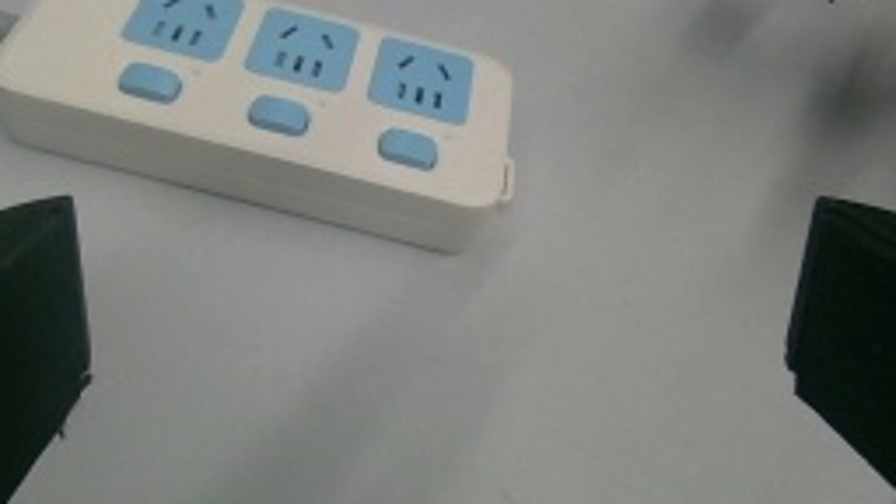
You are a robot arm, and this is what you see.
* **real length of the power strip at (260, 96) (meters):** 0.17
